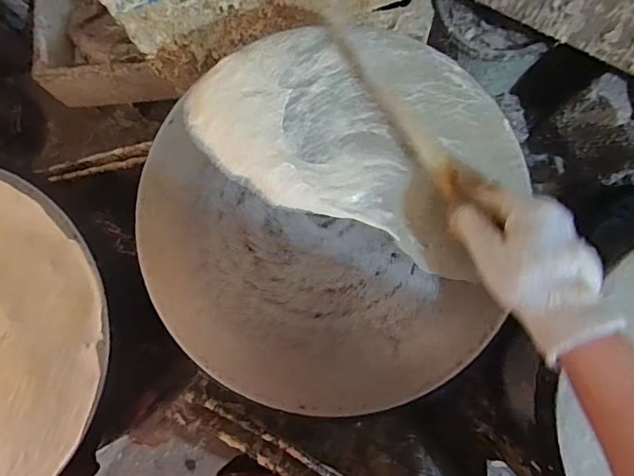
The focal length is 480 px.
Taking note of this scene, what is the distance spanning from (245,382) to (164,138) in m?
0.263

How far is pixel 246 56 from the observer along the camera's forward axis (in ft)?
1.610

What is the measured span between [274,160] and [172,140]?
11.7 centimetres

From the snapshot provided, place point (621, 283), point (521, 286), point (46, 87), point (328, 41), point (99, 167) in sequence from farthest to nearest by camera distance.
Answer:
1. point (46, 87)
2. point (99, 167)
3. point (328, 41)
4. point (621, 283)
5. point (521, 286)

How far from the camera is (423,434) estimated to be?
41.63 inches

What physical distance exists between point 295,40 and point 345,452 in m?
0.495

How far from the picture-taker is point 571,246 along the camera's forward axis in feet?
1.162

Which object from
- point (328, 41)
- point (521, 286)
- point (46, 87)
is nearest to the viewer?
point (521, 286)

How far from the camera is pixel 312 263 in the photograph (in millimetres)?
459

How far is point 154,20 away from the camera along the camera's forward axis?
23.16 inches

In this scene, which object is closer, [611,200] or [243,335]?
[243,335]

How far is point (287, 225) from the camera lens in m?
0.464

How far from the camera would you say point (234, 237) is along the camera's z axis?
0.470 m

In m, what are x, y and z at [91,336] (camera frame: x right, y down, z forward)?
(-0.225, 0.098, 0.471)

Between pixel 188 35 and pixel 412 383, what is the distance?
1.684 ft

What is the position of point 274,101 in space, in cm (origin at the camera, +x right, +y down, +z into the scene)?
(-4.3, -13.5, 47.8)

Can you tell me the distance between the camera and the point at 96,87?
119.1cm

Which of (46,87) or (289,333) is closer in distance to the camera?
(289,333)

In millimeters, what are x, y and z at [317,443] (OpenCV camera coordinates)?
(0, 256, 596)

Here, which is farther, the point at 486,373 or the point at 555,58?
the point at 555,58

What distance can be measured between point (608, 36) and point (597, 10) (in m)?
0.048

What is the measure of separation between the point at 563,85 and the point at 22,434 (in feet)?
4.477

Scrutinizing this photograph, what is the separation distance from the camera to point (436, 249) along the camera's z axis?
1.505ft
